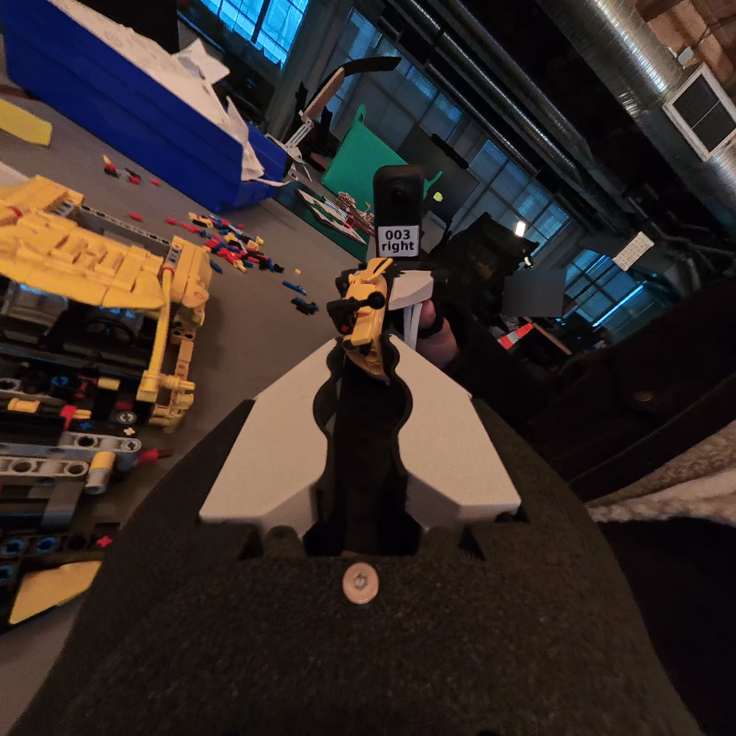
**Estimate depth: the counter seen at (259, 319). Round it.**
About 32 centimetres

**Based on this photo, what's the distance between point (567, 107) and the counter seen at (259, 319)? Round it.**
About 573 centimetres

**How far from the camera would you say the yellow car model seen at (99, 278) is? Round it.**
About 15 centimetres

